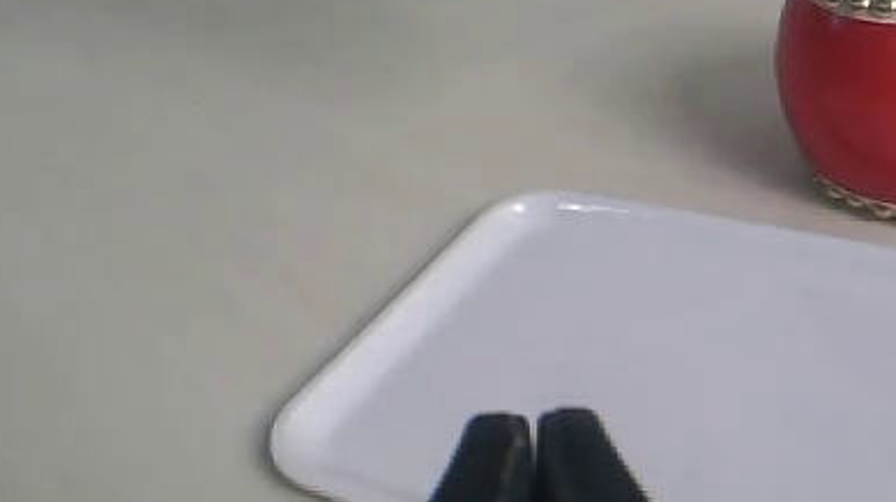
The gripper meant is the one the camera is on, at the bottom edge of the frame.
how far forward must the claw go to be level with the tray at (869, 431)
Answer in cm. roughly 22.8 cm
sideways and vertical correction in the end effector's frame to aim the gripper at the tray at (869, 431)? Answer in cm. right: 12.0 cm, then down: 14.0 cm
